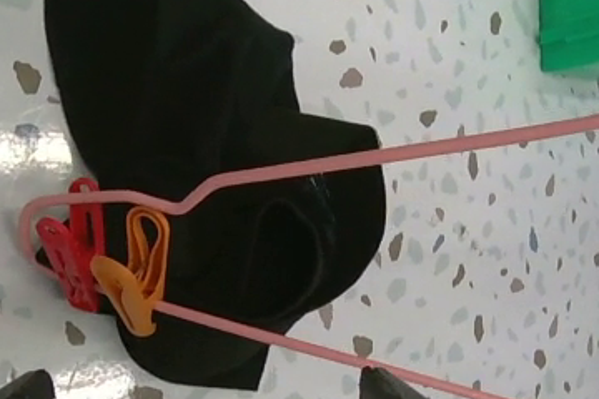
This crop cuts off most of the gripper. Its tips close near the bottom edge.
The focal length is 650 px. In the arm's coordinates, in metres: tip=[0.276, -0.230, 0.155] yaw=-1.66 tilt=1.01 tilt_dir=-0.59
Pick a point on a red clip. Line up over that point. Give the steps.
Red clip: pixel (72, 246)
Where the gripper would land: (1, 330)
Error right in the picture ~ 0.011 m
Error up in the picture ~ 0.033 m
Picture right, in the arm's axes = (cos(yaw), sin(yaw)) = (cos(-1.66), sin(-1.66)) = (-0.089, -0.996)
Picture up, in the arm's axes = (-sin(yaw), cos(yaw)) = (0.996, -0.089)
Move = error right * picture right + error up * picture up = 0.011 * (-0.089, -0.996) + 0.033 * (0.996, -0.089) = (0.032, -0.014) m
Goal = tip + move = (0.276, -0.230) + (0.032, -0.014) = (0.308, -0.244) m
Distance to move = sqrt(0.032**2 + (-0.014)**2) = 0.035 m
Lined up before moving (within 0.02 m)? 0.035 >= 0.02, so no
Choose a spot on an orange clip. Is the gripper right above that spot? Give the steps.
Orange clip: pixel (135, 285)
Where the gripper would land: (1, 330)
Error right in the picture ~ 0.030 m
Error up in the picture ~ 0.020 m
Picture right, in the arm's axes = (cos(yaw), sin(yaw)) = (cos(-1.66), sin(-1.66)) = (-0.089, -0.996)
Picture up, in the arm's axes = (-sin(yaw), cos(yaw)) = (0.996, -0.089)
Move = error right * picture right + error up * picture up = 0.030 * (-0.089, -0.996) + 0.020 * (0.996, -0.089) = (0.017, -0.032) m
Goal = tip + move = (0.276, -0.230) + (0.017, -0.032) = (0.293, -0.262) m
Distance to move = sqrt(0.017**2 + (-0.032)**2) = 0.036 m
Lined up (within 0.02 m)? 0.036 >= 0.02, so no
